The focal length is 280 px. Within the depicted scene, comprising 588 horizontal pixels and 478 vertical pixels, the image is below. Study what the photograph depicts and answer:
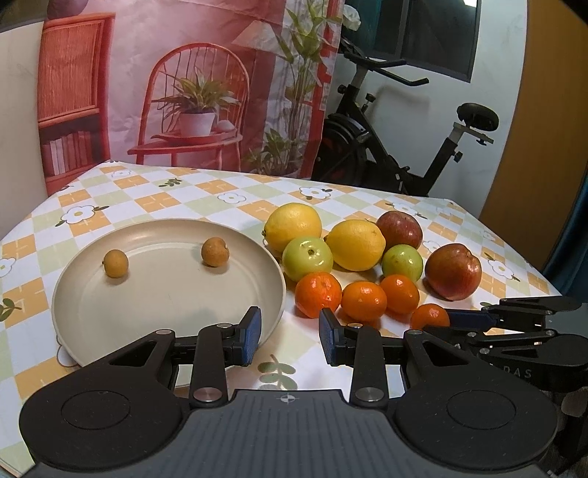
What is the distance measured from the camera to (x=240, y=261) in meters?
0.266

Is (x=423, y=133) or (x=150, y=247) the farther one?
(x=423, y=133)

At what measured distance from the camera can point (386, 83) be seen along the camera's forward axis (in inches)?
52.48

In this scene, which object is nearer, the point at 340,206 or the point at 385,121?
the point at 340,206

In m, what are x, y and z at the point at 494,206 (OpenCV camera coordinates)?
(0.694, -0.143, 0.730)

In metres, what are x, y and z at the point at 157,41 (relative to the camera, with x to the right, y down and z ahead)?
(-0.380, -0.604, 0.564)

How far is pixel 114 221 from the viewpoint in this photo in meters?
0.306

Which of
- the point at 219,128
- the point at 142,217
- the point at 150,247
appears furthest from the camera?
the point at 219,128

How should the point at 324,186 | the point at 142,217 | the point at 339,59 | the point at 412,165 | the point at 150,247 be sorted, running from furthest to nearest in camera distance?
the point at 412,165, the point at 339,59, the point at 324,186, the point at 142,217, the point at 150,247

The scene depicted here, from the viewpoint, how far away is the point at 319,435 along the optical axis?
0.046 m

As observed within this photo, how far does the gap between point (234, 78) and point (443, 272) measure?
0.922 metres

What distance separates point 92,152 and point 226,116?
49.2cm

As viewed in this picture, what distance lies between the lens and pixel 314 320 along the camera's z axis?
23.1cm

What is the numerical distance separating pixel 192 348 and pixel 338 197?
1.427ft

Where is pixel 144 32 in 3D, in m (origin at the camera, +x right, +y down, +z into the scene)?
(-0.408, -0.613, 0.515)

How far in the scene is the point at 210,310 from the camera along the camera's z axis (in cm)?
21.4

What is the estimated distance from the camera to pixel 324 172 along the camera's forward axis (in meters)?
1.481

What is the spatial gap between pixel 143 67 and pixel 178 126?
24.5 cm

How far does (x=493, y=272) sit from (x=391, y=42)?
1.697 metres

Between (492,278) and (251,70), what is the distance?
99.2cm

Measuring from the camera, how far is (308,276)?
0.225m

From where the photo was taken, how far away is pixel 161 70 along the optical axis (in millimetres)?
630

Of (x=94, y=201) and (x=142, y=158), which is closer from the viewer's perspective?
(x=94, y=201)
